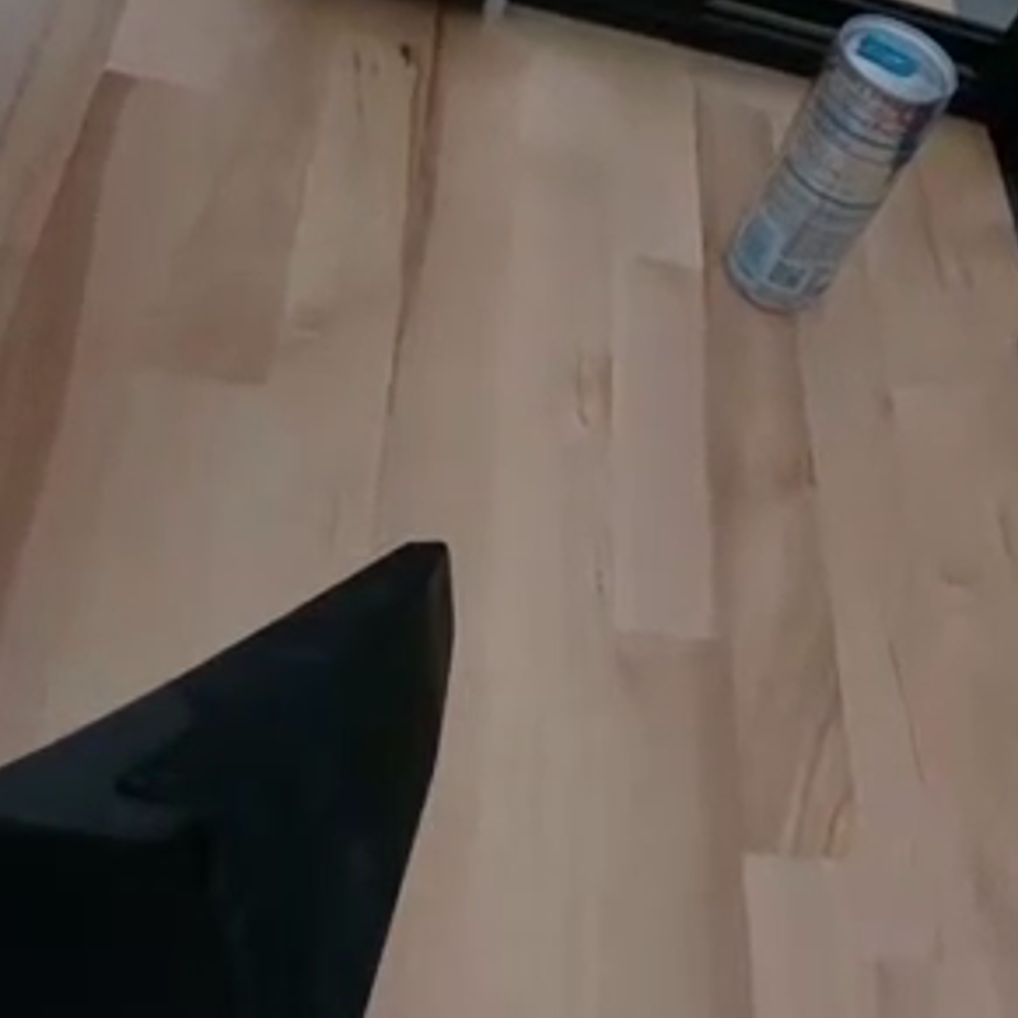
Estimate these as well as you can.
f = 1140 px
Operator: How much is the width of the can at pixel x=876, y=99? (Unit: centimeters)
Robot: I'd put it at 4.8 cm.
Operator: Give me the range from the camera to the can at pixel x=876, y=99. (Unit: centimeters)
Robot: 45.0 cm from the camera.
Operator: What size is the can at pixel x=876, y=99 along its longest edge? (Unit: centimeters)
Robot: I'd guess 14.2 cm.
